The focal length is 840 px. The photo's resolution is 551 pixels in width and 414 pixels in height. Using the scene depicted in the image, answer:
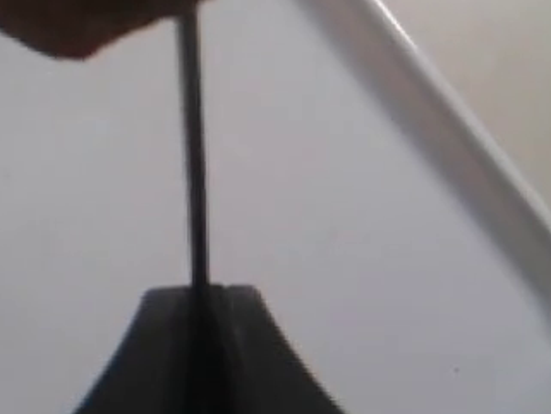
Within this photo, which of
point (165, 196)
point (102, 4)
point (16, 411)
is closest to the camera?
point (102, 4)

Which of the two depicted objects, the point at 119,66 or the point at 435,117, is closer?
the point at 119,66

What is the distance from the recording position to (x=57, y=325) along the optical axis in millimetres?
218

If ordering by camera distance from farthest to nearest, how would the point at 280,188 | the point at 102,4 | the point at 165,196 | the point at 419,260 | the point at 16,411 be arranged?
the point at 419,260 > the point at 280,188 > the point at 165,196 > the point at 16,411 > the point at 102,4

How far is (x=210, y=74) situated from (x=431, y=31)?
0.301 ft

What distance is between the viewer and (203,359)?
0.349 ft

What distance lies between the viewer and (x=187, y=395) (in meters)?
0.093

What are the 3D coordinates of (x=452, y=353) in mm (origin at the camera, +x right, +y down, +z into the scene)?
(56, 46, 286)

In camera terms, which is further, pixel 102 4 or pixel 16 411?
pixel 16 411

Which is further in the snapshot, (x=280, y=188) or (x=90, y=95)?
(x=280, y=188)

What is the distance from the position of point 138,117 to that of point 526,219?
0.146 meters

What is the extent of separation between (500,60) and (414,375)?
0.384 feet

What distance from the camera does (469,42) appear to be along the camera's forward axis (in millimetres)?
306

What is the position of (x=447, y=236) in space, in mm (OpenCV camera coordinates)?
(56, 9, 289)

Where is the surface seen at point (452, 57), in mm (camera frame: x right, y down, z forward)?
(62, -53, 301)

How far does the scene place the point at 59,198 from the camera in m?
0.220

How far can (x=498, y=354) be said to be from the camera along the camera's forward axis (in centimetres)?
29.6

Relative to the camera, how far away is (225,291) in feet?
0.375

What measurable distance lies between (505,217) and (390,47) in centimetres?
7.2

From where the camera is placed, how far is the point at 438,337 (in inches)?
11.16

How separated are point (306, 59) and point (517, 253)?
0.103 meters

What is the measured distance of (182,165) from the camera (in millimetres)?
240

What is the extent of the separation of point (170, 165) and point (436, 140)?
99 mm
